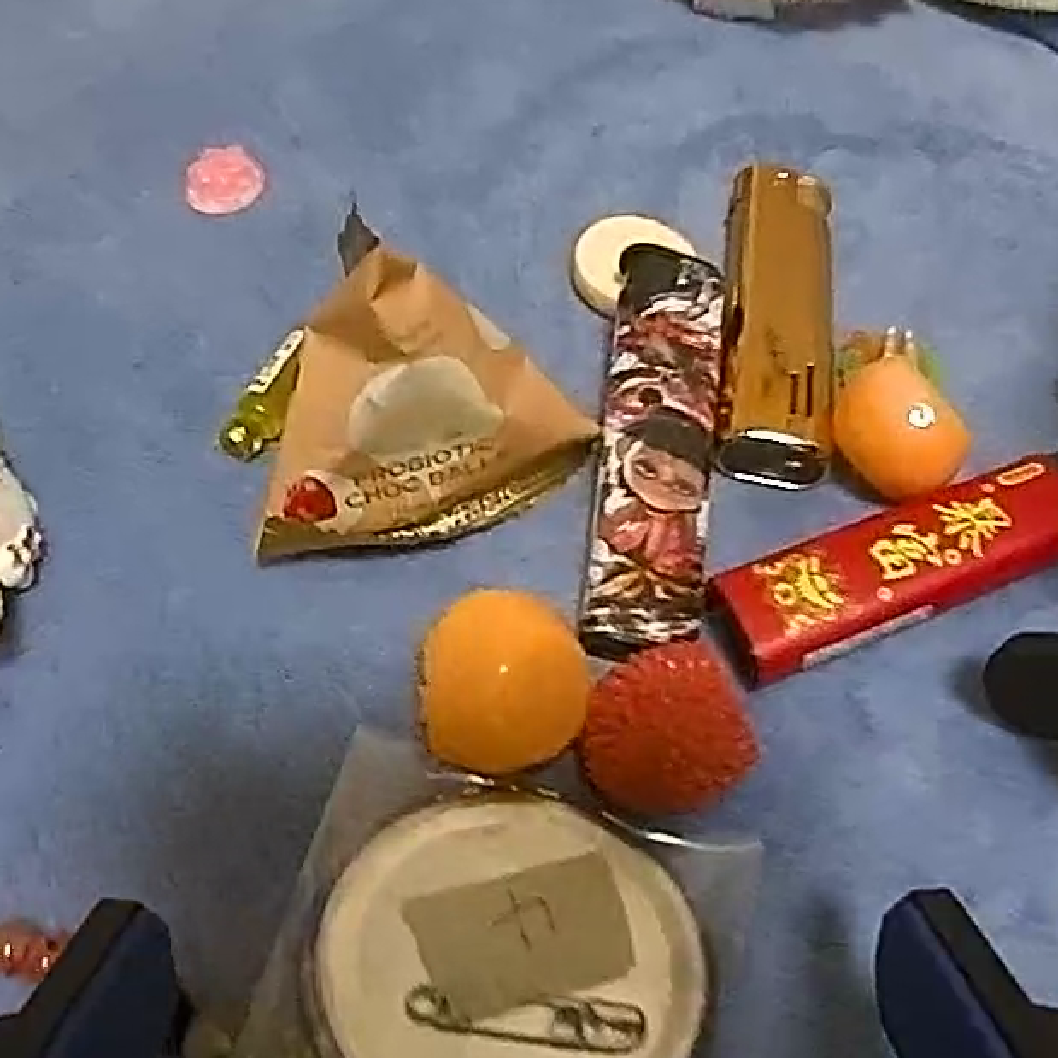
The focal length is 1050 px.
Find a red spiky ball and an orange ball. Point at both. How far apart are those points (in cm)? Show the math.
Red spiky ball: at (665, 740), depth ≈ 13.7 cm
Orange ball: at (501, 679), depth ≈ 13.6 cm
Difference across the image ≈ 2.3 cm
Depth difference = 13.7 - 13.6 = 0.1 cm
Straight-line distance = sqrt(difference across the image^2 + depth difference^2) = sqrt(2.3^2 + 0.1^2) = 2.3 cm
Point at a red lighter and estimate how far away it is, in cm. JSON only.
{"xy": [922, 559], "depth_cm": 15.4}
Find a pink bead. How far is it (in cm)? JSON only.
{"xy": [221, 180], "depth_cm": 21.0}
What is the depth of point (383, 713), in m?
0.151
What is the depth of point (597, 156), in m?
0.216
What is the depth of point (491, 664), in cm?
13.6
